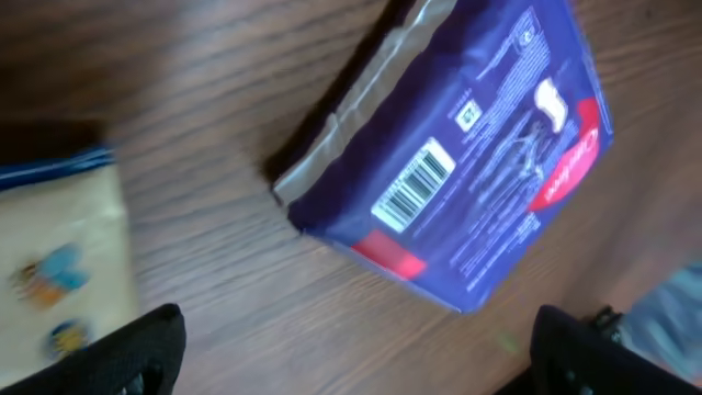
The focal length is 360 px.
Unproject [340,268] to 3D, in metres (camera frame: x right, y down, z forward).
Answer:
(-0.007, 0.039, 0.201)

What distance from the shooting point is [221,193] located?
14.9 centimetres

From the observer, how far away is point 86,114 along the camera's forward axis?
115 mm

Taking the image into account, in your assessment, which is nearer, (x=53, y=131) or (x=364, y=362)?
(x=53, y=131)

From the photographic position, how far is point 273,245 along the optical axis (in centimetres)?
17.3

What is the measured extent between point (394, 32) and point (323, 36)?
0.031 meters

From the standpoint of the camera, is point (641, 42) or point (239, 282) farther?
point (641, 42)

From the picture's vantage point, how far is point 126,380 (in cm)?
7.3

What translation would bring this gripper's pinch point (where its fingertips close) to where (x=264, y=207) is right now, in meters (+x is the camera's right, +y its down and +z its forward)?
(-0.039, -0.029, 0.067)

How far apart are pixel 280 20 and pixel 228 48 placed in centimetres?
2.2

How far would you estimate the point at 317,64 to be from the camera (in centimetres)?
14.5

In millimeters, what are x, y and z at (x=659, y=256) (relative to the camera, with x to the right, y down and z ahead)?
(436, 82, 499)

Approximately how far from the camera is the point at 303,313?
20.2cm

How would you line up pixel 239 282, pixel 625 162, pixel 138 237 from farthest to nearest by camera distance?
1. pixel 625 162
2. pixel 239 282
3. pixel 138 237

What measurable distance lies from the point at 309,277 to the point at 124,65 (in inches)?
4.99

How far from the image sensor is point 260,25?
0.424 ft

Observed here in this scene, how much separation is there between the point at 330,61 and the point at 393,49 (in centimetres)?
2.6

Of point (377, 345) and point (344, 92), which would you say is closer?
point (344, 92)

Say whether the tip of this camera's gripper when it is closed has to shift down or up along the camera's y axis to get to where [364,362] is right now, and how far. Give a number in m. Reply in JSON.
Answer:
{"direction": "down", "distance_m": 0.083}

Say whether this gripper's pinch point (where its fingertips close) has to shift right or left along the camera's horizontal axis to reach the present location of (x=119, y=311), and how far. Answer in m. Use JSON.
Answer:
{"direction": "left", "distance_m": 0.082}

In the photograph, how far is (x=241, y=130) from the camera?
14.2 cm

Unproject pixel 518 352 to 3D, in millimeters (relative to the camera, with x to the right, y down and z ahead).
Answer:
(184, 171, 392)

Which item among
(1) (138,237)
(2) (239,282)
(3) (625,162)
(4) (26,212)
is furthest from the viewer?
(3) (625,162)

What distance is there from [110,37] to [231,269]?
0.103 metres

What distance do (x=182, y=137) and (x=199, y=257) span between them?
54mm

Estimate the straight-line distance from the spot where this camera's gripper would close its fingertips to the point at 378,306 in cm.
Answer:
14.5

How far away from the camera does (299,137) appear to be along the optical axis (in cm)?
15.6
